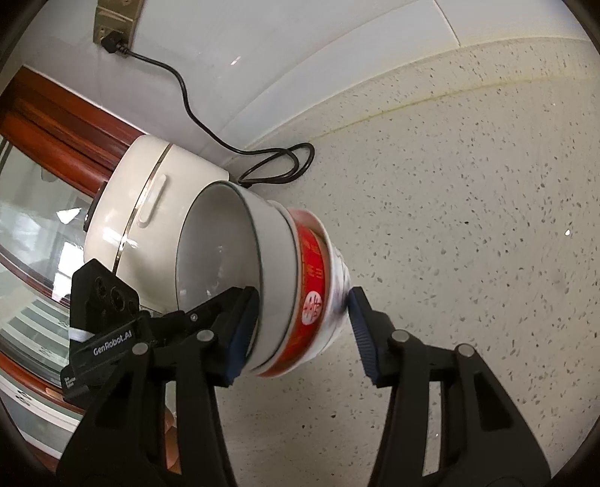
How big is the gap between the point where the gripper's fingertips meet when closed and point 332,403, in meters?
0.089

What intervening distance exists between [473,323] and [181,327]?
0.557 ft

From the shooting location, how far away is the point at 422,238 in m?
0.143

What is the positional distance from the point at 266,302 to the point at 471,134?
0.621ft

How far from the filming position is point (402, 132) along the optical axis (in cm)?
18.8

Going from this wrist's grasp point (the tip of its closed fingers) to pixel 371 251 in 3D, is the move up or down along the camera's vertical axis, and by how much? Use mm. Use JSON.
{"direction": "up", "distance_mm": 25}

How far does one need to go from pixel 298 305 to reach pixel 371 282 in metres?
0.080

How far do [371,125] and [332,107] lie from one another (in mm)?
51

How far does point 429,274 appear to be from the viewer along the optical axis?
0.130 metres

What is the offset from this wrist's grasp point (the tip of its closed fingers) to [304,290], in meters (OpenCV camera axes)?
(-0.001, -0.013, -0.030)

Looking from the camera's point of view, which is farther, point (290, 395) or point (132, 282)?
point (132, 282)

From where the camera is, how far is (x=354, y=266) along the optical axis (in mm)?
175

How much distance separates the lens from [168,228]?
267mm

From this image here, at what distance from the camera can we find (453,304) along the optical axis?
112mm

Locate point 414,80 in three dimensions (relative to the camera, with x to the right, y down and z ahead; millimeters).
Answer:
(106, -148, 163)

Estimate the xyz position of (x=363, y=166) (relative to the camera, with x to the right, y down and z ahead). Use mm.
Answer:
(58, -68, 209)

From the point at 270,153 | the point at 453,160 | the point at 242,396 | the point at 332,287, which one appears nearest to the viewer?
the point at 332,287

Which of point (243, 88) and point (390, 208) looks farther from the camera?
point (243, 88)

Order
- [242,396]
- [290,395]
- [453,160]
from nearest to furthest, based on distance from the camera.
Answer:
[453,160] < [290,395] < [242,396]

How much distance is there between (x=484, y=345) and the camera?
0.087 m

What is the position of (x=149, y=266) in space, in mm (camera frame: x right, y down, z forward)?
(-206, 40, 259)

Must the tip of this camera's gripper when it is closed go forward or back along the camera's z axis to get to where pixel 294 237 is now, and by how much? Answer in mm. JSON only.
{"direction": "back", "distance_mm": 25}

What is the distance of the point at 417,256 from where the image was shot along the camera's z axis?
5.55 inches

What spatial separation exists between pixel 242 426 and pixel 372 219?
0.831 ft

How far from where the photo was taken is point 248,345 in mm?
87

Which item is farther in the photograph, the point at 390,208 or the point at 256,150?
the point at 256,150

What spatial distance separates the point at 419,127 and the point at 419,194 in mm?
73
